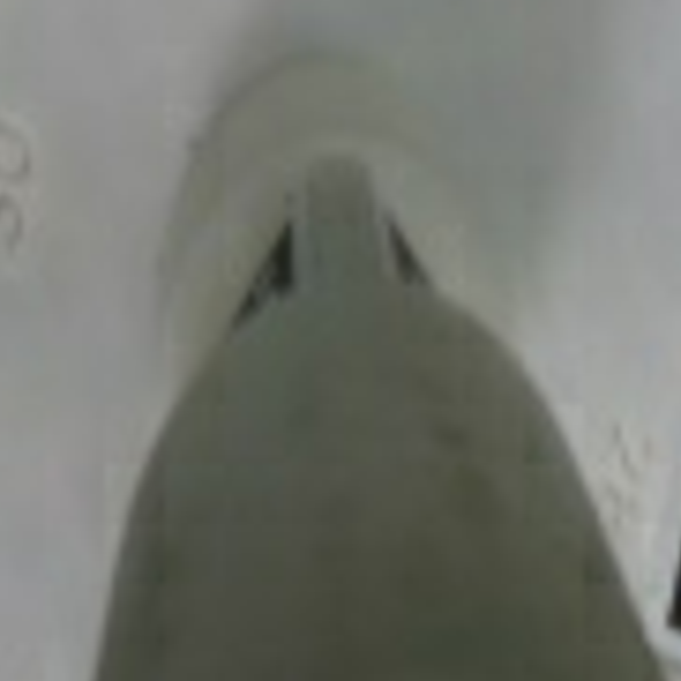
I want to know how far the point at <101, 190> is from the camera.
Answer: The distance from the camera to the point at <101, 190> comes out to 15.2 centimeters.
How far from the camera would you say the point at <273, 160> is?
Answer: Seen from the camera, the point at <273, 160> lies at a depth of 15.0 centimeters.
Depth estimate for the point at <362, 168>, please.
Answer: The z-distance from the camera to the point at <362, 168> is 15.3 centimeters.
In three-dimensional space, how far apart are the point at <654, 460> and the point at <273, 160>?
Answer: In the real scene, the point at <654, 460> and the point at <273, 160> are separated by 5.8 centimeters, point to point.
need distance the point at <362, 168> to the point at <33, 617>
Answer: As the crow flies, the point at <362, 168> to the point at <33, 617> is 5.6 centimeters.
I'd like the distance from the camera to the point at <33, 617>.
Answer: By my estimate, the point at <33, 617> is 16.1 centimeters from the camera.
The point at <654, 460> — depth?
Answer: The point at <654, 460> lies at roughly 16.6 centimeters from the camera.
